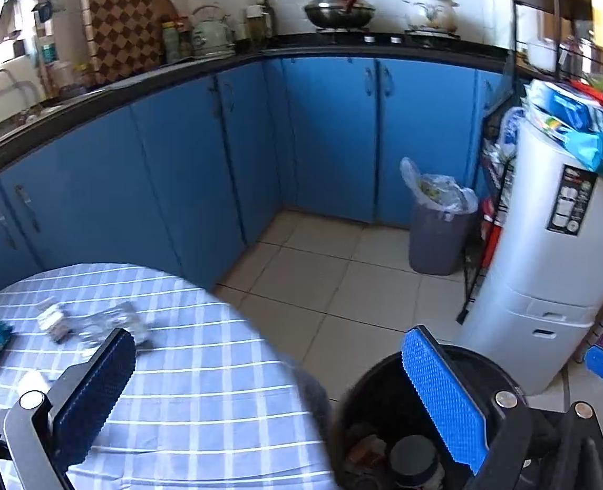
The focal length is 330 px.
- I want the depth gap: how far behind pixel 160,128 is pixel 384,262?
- 0.520 m
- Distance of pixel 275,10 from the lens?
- 1.438 m
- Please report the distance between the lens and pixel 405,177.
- 1.065 m
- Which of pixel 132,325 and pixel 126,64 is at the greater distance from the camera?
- Pixel 126,64
